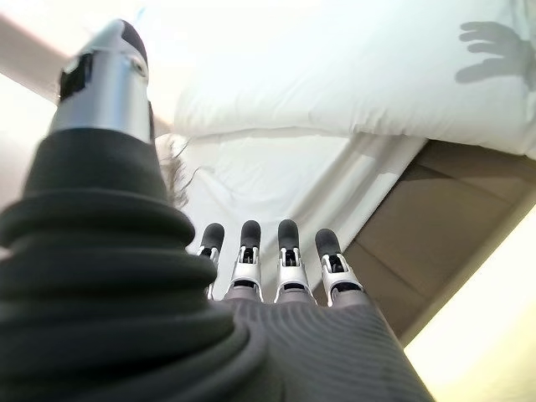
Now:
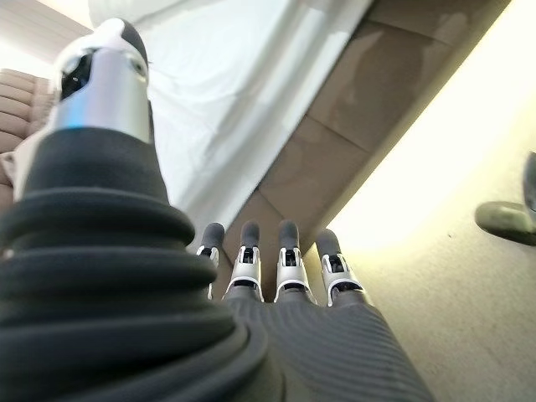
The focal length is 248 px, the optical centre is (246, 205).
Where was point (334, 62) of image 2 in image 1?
[384, 197]
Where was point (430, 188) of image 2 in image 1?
[501, 339]
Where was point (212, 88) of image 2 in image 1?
[264, 208]
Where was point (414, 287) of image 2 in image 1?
out of view
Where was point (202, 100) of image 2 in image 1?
[254, 216]
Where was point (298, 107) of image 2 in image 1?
[346, 233]
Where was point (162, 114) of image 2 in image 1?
[216, 219]
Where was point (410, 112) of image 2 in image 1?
[471, 261]
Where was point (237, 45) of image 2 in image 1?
[291, 177]
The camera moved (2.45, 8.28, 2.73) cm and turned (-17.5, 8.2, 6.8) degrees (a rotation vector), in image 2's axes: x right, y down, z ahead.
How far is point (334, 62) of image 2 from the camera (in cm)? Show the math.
Match in image 1: (384, 197)
Lens distortion: small
Without the rotation = (384, 197) rotated by (17.5, -8.2, -6.8) degrees = (342, 107)
Shift in y = 107 - 62 = 45 px
Pixels from centre = 107 - 205 = -98 px
Depth = (focal length * move down - pixels from centre * move ahead) / shift = (248 * 8.28 - (-98) * 2.73) / 45 = (2053.44 - (-267.54)) / 45 = 2320.98 / 45 = 51.6 cm
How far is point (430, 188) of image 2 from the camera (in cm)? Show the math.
Match in image 1: (501, 339)
Lens distortion: too large to triangulate
Depth by eye: about 56.4 cm
